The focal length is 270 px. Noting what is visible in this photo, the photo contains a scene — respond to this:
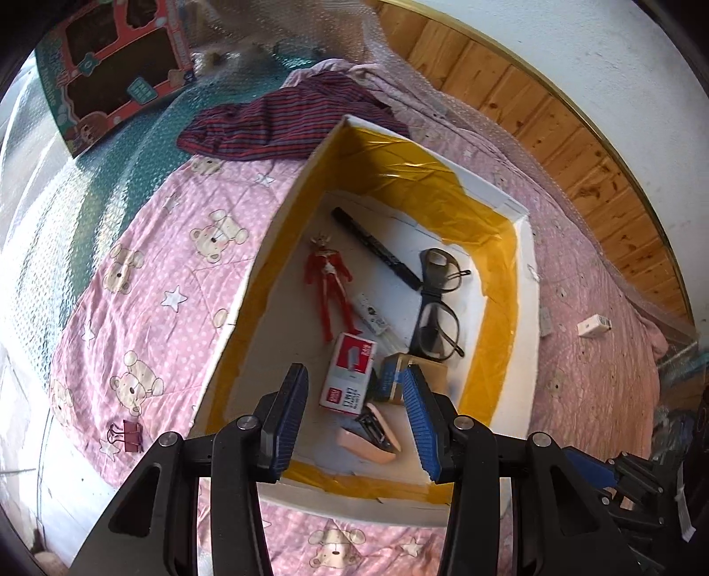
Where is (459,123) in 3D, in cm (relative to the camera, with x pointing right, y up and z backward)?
(22.3, 37.3, -46.0)

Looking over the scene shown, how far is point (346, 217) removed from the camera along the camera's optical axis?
12.31 inches

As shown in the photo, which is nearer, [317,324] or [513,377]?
[513,377]

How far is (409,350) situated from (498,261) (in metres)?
0.151

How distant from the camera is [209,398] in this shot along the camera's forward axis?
0.143 metres

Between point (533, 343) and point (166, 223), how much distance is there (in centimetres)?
40.8

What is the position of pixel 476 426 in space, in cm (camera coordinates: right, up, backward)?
(3.7, -3.9, -7.1)

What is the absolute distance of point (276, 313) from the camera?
0.266m

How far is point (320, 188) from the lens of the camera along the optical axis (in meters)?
0.285

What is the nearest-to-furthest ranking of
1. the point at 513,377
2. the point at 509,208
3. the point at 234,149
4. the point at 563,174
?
the point at 513,377, the point at 509,208, the point at 234,149, the point at 563,174

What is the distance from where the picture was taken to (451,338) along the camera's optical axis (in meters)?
0.300

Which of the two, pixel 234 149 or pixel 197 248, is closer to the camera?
pixel 197 248

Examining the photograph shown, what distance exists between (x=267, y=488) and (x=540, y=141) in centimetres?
69.4

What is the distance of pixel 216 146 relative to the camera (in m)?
0.305

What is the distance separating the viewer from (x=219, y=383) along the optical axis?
0.162m

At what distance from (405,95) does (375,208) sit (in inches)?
13.68

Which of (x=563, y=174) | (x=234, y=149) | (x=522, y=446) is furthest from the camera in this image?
(x=563, y=174)

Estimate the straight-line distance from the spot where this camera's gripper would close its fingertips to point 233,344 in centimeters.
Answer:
9.6

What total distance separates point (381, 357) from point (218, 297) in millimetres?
182

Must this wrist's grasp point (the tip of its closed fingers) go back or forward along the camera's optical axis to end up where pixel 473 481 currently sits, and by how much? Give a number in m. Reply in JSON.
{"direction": "back", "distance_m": 0.079}

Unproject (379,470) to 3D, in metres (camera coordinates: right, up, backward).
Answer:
(0.026, -0.176, -0.239)

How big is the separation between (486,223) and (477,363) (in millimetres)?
166

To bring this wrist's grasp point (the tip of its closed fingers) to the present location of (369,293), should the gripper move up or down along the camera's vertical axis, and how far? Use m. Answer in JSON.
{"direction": "up", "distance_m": 0.041}

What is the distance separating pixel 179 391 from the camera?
0.217 meters

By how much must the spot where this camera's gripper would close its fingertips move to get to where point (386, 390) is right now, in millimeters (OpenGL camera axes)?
(29, -48, -107)

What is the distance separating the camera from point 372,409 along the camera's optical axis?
0.782 feet

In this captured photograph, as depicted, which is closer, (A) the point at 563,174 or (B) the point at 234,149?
(B) the point at 234,149
